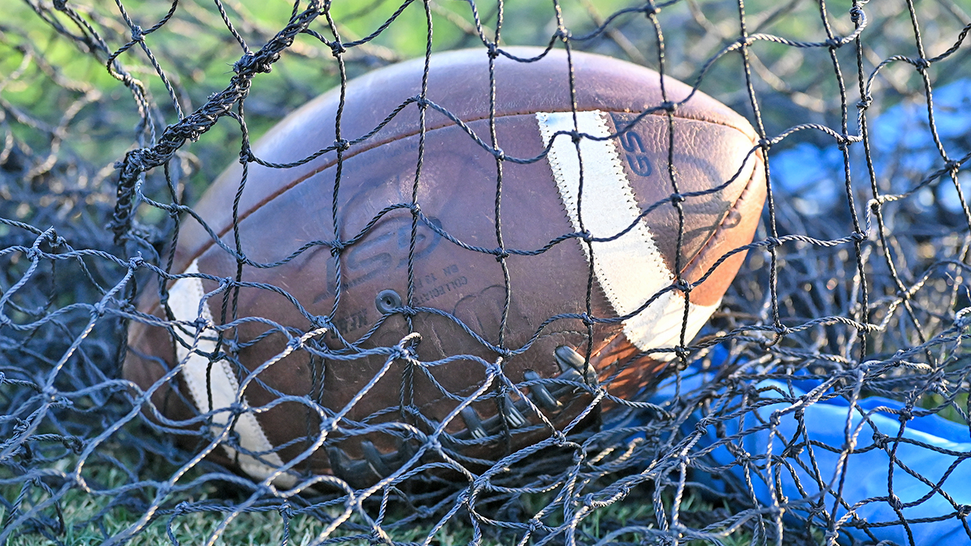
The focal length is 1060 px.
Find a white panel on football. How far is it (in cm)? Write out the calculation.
Position in the image: (610, 218)
Edges: (559, 113), (672, 356)
Size in pixels = sqrt((672 - 559)^2 + (356 - 113)^2) = 268 px
True size ≈ 10.5 cm
Distance from the camera = focal length * true size / size in pixels = 1060 * 10.5 / 268 = 41.5 cm
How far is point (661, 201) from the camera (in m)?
0.41
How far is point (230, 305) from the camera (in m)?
0.43
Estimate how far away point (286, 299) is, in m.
0.42
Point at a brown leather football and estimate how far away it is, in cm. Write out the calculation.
Position in the image: (454, 256)
Edges: (128, 378), (755, 149)
Size in pixels = sqrt((755 - 128)^2 + (378 - 149)^2) = 668 px
True size ≈ 26.5 cm
Distance from the camera = focal length * true size / size in pixels = 1060 * 26.5 / 668 = 42.1 cm
